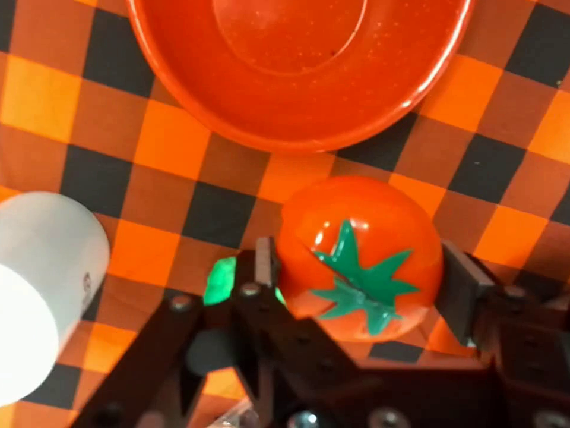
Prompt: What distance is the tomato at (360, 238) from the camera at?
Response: approx. 0.144 m

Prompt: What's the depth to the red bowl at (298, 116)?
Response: approx. 0.247 m

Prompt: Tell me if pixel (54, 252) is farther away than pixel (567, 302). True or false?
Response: false

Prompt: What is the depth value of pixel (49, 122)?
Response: approx. 0.265 m

